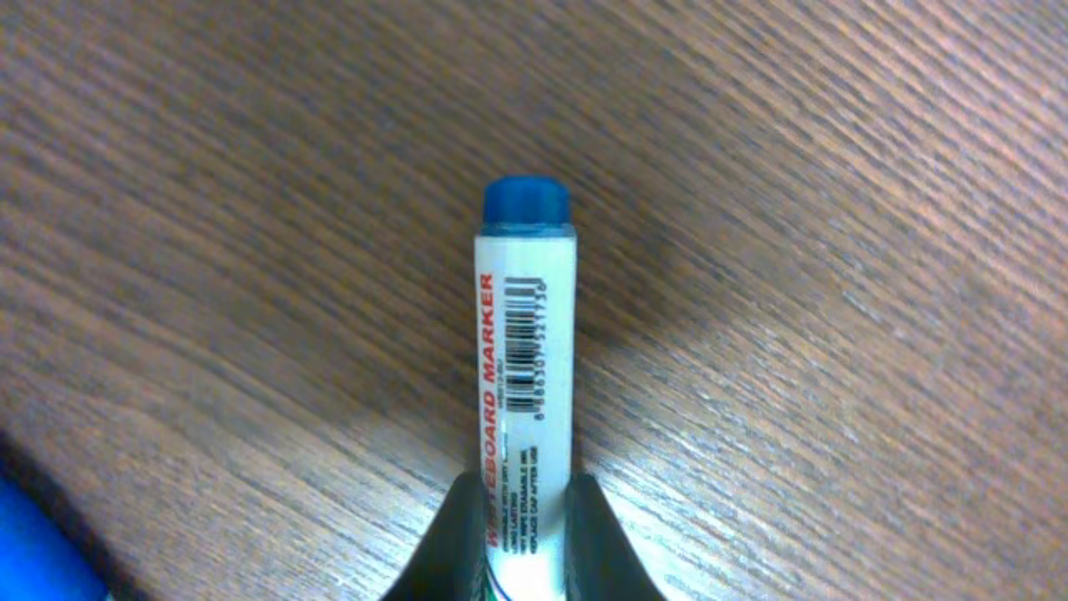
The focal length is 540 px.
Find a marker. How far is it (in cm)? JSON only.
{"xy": [524, 241], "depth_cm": 7.2}
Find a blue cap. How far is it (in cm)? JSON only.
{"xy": [528, 201], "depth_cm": 7.4}
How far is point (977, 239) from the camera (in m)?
0.097
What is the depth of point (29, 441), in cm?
9.7
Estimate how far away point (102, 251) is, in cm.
9.3
